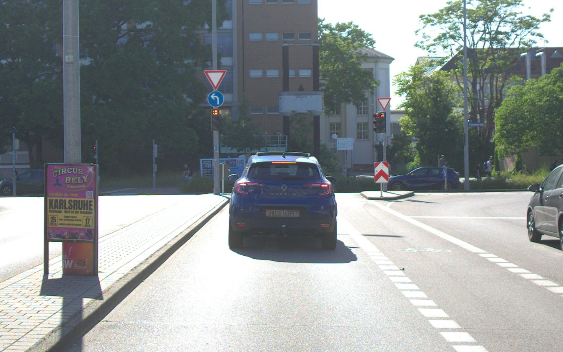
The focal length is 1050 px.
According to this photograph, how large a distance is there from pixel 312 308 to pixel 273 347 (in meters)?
2.20

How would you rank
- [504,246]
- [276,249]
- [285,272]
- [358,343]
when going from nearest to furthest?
1. [358,343]
2. [285,272]
3. [276,249]
4. [504,246]

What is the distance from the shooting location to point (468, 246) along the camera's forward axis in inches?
742

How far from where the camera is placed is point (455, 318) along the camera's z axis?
34.0ft

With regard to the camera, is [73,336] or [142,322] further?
[142,322]

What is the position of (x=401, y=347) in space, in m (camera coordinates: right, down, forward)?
(1.00, 1.41, 8.74)

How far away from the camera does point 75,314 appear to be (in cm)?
937

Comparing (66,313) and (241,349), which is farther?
(66,313)

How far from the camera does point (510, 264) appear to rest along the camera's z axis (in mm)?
15625

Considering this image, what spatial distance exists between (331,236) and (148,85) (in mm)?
62434

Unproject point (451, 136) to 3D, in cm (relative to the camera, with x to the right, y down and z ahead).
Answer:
(1024, -235, 6330)

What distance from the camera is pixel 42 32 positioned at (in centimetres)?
7463

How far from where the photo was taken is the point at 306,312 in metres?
10.5

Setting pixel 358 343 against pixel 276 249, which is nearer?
pixel 358 343

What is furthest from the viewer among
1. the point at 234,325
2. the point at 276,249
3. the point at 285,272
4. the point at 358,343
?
the point at 276,249

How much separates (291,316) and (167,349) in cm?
198

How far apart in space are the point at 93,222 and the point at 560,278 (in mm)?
6182

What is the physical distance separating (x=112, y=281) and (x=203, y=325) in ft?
7.48

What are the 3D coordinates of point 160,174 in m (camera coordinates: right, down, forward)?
(-8.74, -0.09, 76.31)

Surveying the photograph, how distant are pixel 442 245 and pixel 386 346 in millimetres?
10287

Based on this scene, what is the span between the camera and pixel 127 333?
30.1 feet

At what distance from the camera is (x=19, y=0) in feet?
248

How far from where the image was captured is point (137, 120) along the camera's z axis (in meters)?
75.9
